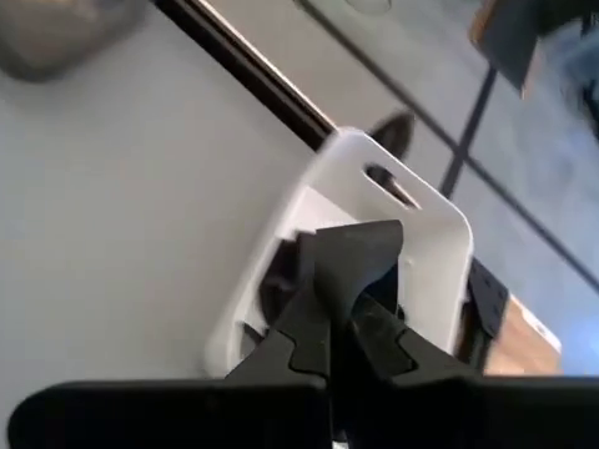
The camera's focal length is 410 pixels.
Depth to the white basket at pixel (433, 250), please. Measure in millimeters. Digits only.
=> 341
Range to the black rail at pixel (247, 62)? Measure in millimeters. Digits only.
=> 351
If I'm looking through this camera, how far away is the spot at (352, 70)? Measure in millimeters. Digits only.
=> 1706
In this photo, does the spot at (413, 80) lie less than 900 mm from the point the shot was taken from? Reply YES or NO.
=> NO.
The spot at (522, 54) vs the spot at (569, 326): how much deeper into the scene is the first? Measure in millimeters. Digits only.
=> 703
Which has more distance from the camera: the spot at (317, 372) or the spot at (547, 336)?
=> spot at (547, 336)
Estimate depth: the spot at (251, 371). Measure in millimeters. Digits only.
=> 60
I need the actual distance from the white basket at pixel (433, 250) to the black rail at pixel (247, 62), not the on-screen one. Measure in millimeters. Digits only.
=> 224
